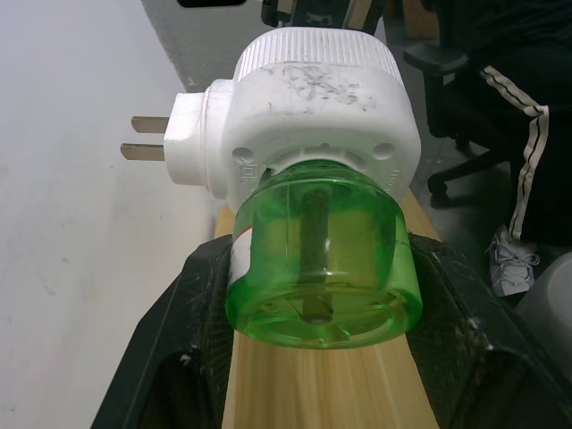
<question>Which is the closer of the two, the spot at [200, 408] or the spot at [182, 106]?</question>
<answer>The spot at [200, 408]</answer>
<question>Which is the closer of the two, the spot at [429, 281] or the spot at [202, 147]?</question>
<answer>The spot at [429, 281]</answer>
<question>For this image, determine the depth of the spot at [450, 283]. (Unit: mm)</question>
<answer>Approx. 67 millimeters</answer>
